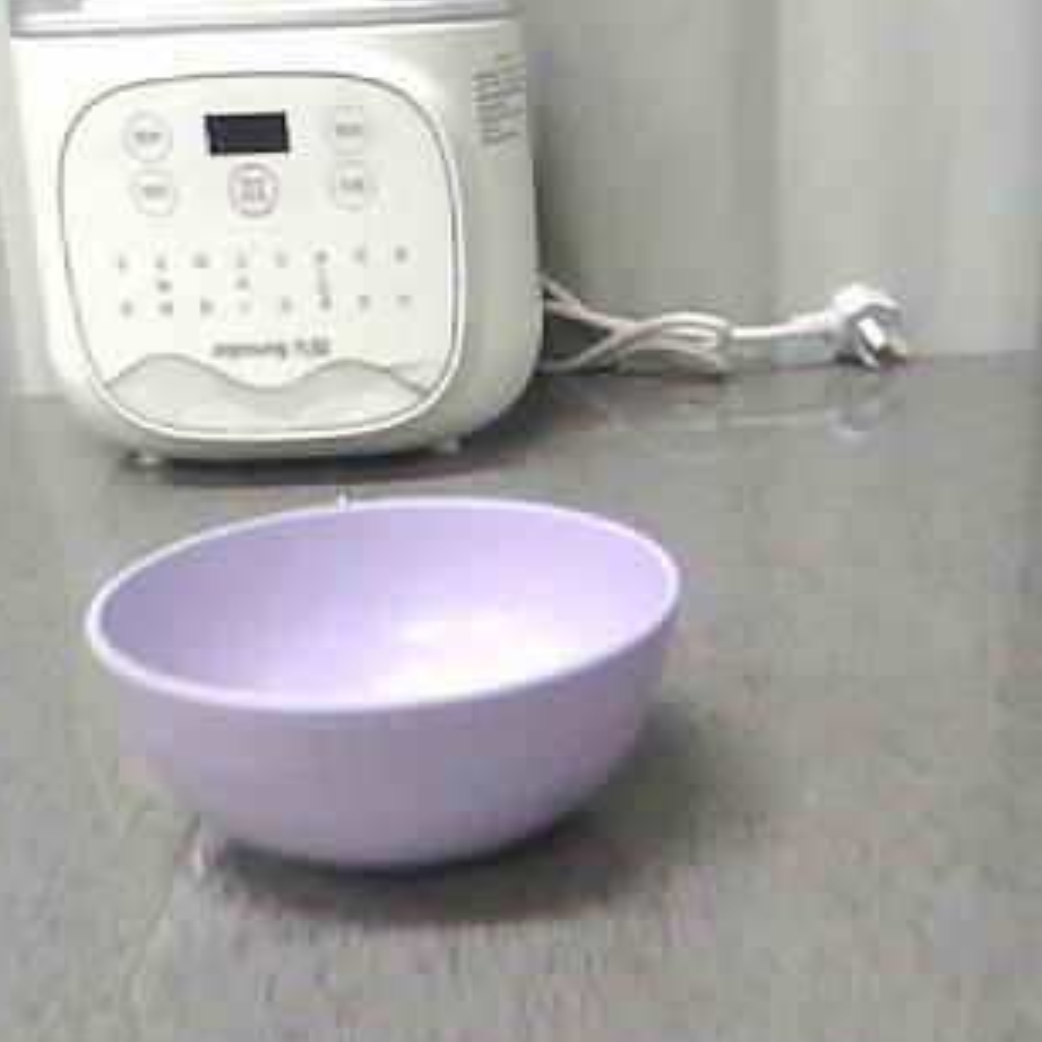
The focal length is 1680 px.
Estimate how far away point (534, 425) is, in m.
0.736
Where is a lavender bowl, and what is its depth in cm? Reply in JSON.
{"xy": [286, 660], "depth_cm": 42.8}
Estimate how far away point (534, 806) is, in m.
0.356
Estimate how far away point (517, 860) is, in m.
0.384
